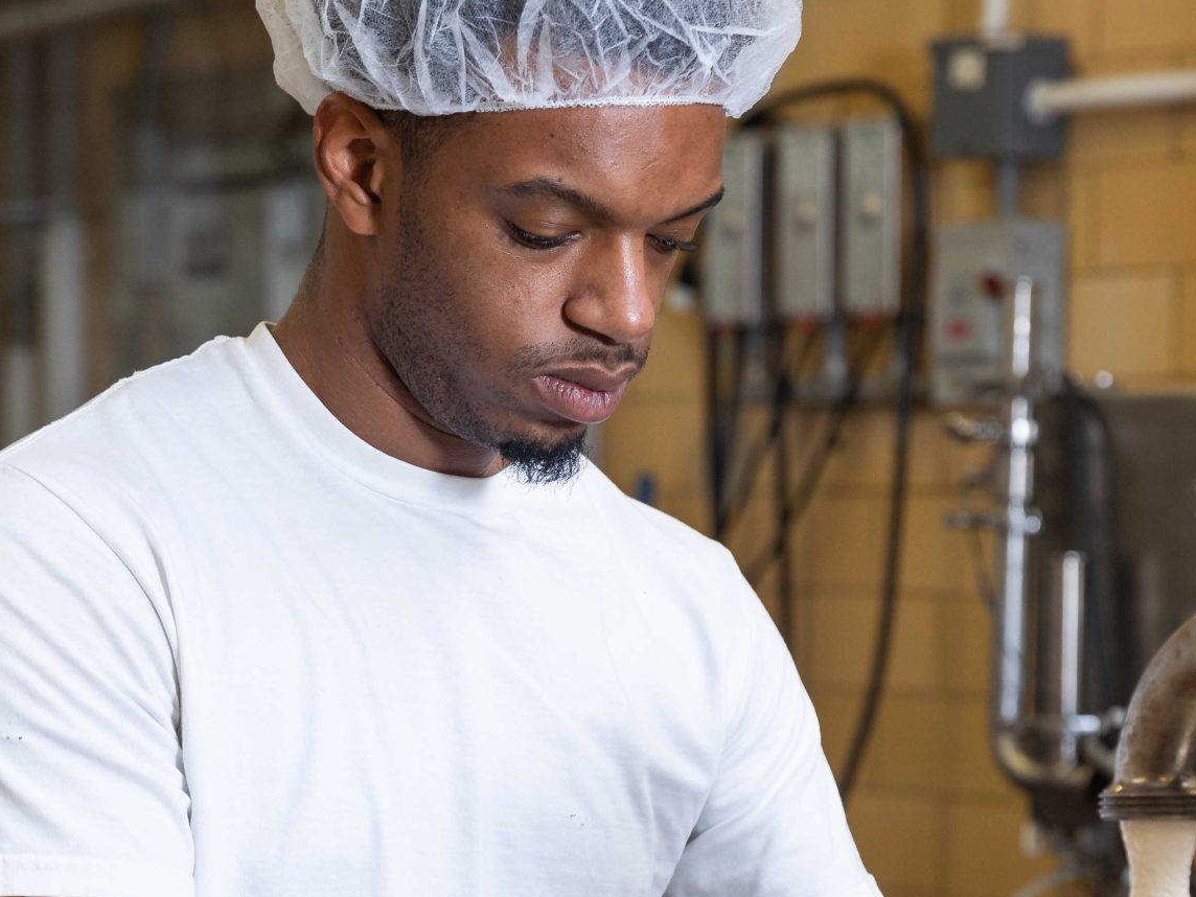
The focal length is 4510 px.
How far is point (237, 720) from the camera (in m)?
2.035
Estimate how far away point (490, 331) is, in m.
2.062
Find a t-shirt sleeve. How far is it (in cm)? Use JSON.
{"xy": [31, 712], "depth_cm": 196.4}
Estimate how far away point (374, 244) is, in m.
2.109
